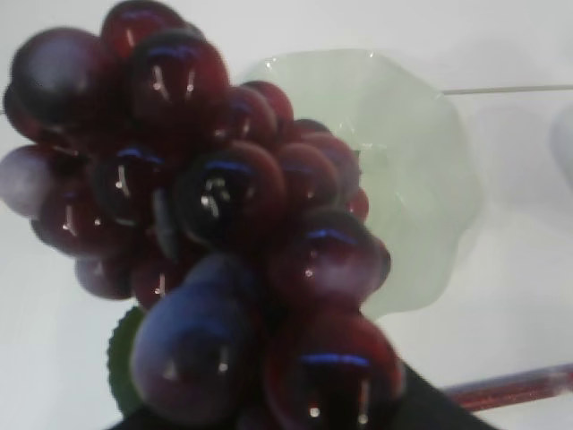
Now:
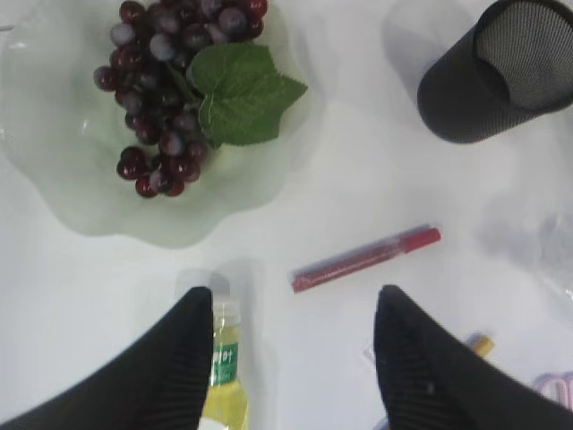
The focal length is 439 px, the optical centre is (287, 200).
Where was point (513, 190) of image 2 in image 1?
out of view
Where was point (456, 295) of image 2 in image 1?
out of view
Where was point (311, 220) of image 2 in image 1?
[463, 320]
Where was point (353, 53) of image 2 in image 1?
[521, 149]
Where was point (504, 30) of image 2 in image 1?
out of view
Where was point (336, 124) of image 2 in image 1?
[498, 219]
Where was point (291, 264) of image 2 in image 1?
[437, 366]
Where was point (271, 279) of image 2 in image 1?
hidden
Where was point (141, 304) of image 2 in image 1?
hidden
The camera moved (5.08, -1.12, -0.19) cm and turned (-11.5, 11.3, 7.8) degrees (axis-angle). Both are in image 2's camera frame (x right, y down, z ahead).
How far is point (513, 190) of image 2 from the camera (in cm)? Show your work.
Same point in image 1: out of view, so can't triangulate
Depth ≈ 38.7 cm
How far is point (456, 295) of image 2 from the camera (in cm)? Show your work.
Same point in image 1: out of view, so can't triangulate
Depth ≈ 37.6 cm
